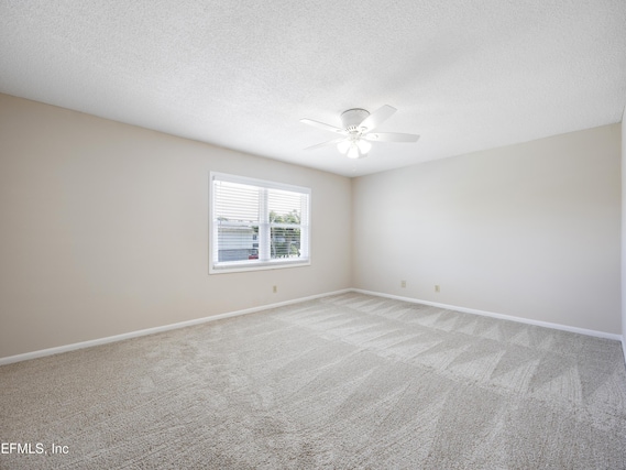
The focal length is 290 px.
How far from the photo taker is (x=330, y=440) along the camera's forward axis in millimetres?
1710

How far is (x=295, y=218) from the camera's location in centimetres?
527

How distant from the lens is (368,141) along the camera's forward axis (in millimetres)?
3319

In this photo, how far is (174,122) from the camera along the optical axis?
3231mm

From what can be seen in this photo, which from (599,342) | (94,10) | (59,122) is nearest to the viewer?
(94,10)

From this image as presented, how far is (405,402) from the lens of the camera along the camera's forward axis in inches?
84.1

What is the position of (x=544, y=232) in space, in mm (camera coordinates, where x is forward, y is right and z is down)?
(3988, 3058, -30)

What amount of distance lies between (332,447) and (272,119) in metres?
2.98

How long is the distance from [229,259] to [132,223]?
1.44m

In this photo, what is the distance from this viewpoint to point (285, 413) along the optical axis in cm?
197

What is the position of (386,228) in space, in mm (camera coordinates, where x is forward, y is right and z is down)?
(5661, 1411, -128)

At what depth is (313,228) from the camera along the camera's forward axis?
5.48 m

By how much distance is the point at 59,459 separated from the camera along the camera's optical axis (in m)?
1.49

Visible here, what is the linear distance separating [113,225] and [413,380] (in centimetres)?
345

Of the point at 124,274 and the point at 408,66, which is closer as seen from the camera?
the point at 408,66

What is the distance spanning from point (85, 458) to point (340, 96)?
10.2 ft

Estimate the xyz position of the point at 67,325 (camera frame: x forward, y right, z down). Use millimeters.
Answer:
(2864, -2555, 937)

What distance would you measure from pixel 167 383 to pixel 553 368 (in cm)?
342

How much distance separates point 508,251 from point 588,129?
5.66ft

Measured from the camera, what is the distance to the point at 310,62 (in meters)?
2.16

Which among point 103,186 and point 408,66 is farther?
point 103,186

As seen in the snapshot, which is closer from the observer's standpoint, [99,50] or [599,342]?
[99,50]

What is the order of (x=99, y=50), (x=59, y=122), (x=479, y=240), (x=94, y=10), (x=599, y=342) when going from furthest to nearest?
(x=479, y=240)
(x=599, y=342)
(x=59, y=122)
(x=99, y=50)
(x=94, y=10)
